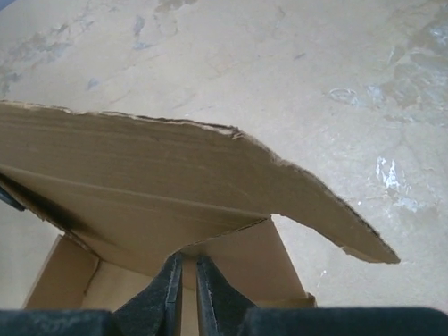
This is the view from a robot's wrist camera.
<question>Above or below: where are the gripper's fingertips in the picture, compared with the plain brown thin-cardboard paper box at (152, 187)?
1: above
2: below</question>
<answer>2</answer>
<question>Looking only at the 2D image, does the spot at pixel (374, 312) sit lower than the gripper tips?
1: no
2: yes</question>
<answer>2</answer>
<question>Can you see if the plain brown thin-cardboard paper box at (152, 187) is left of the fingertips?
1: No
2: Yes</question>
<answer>2</answer>
